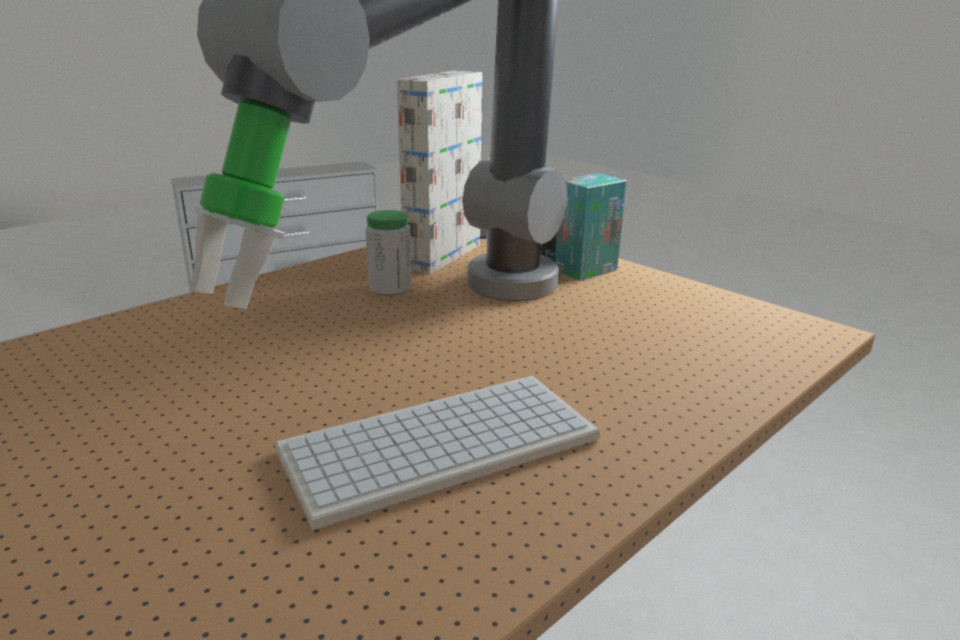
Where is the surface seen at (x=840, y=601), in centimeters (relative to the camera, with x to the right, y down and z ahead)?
(90.2, 70.5, 177.7)

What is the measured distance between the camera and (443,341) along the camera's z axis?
942 mm

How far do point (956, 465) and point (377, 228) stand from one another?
2.209m

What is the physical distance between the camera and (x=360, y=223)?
2977 millimetres

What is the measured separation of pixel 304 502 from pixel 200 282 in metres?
0.248

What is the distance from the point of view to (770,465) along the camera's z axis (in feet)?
7.535

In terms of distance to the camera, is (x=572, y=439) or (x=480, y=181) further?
(x=480, y=181)

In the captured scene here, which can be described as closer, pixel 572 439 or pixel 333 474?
pixel 333 474

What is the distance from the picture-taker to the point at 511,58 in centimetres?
96.6

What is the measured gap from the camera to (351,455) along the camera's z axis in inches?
26.59

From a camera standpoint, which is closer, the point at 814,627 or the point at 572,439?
the point at 572,439

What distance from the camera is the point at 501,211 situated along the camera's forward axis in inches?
40.55

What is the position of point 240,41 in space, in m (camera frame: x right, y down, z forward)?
(-0.214, -0.249, 0.636)

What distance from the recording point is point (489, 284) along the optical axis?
3.498 ft

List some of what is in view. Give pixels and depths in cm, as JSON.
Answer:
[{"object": "jar", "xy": [388, 252], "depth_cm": 104.8}, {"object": "box", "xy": [438, 163], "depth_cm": 112.1}]

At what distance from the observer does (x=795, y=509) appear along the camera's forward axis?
6.884 ft

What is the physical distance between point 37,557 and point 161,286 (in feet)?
10.980

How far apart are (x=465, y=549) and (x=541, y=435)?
0.162 m
